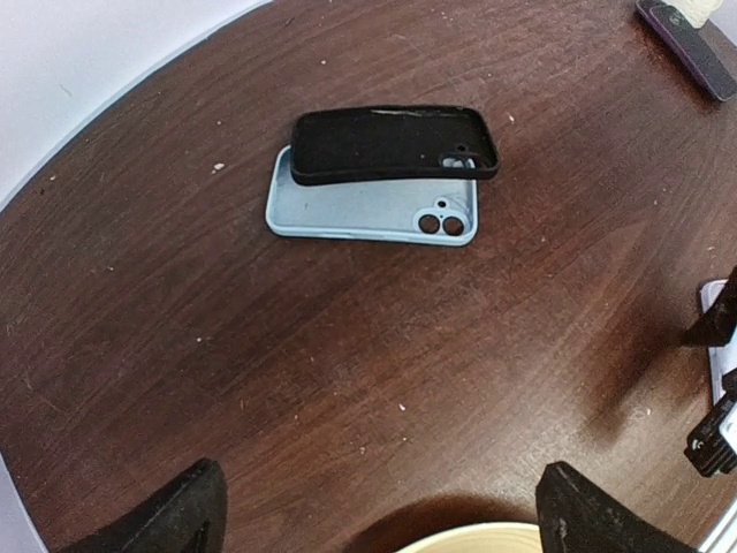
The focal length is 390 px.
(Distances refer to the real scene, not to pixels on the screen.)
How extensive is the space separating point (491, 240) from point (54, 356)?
38.2cm

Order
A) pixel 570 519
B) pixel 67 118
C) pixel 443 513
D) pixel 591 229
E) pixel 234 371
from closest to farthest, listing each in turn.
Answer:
pixel 570 519, pixel 443 513, pixel 234 371, pixel 591 229, pixel 67 118

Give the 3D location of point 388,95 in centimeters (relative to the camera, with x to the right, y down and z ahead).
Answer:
(0.9, -16.6, 30.7)

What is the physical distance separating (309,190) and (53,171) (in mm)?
304

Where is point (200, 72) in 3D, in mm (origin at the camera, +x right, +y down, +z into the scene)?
(-179, -217, 322)

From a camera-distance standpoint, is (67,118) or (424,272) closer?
(424,272)

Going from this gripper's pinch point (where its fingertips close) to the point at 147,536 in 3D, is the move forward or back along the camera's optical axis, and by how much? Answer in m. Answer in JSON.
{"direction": "back", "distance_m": 0.037}

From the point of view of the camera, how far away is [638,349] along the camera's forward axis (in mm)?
253

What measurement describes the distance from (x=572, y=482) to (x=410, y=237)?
21.1 cm

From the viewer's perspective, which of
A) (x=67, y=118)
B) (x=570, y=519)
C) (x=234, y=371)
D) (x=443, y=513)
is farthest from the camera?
(x=67, y=118)

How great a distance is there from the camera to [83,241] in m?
0.28

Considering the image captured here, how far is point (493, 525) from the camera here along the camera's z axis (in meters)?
0.20

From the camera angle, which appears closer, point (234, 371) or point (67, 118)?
point (234, 371)

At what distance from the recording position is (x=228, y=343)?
260 millimetres

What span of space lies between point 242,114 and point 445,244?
0.21 metres

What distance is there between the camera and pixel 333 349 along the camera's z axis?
0.847ft

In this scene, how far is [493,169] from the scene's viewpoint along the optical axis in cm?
26.3

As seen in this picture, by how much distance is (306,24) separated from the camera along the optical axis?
33.3 centimetres

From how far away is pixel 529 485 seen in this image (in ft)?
0.77

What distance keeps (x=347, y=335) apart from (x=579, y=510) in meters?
0.20

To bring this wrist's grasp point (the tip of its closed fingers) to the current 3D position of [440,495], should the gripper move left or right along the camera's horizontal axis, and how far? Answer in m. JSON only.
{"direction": "right", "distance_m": 0.041}

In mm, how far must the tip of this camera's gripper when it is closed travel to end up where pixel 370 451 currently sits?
159

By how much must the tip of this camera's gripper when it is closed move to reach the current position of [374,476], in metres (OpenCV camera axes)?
(-0.004, 0.073, 0.145)

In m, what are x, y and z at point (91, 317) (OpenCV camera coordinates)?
(-0.242, 0.025, 0.265)

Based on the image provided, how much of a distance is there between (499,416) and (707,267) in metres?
0.24

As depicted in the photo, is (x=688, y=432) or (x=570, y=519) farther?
(x=688, y=432)

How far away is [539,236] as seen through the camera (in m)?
0.28
